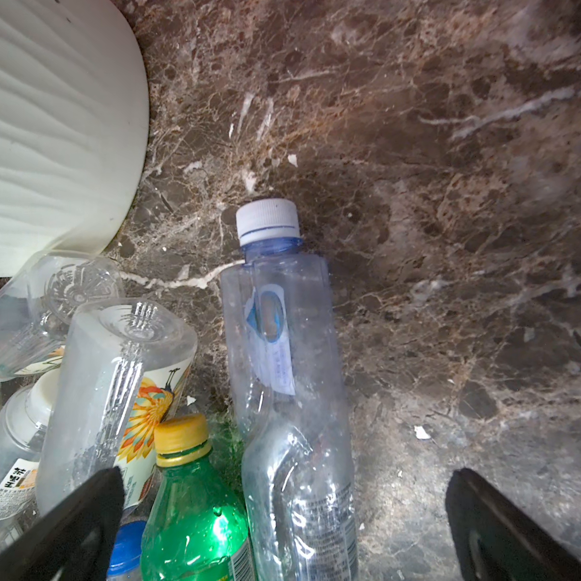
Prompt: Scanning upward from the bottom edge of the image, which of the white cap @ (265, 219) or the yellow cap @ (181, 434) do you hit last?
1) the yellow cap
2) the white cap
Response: 2

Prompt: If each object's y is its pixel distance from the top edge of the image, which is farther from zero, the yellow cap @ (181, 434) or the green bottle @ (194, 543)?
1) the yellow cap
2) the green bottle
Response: 2

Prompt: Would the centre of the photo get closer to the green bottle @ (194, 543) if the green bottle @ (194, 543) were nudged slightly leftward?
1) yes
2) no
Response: 2

